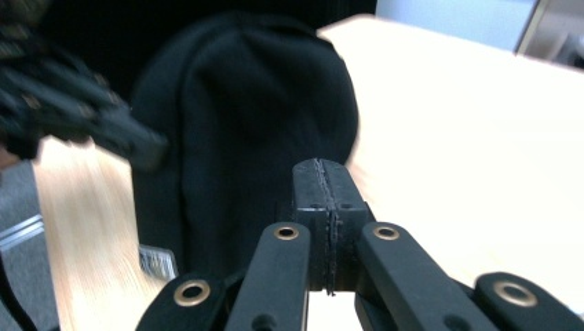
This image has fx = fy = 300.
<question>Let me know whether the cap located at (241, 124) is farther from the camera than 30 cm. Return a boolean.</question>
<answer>False</answer>
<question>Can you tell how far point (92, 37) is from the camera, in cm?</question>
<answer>70.2 cm</answer>
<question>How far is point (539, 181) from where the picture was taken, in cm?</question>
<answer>25.8 cm</answer>
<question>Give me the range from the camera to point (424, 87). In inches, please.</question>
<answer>15.2 in</answer>
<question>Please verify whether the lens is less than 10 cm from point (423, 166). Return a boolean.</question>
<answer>False</answer>
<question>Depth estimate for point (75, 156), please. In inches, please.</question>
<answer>13.5 in</answer>
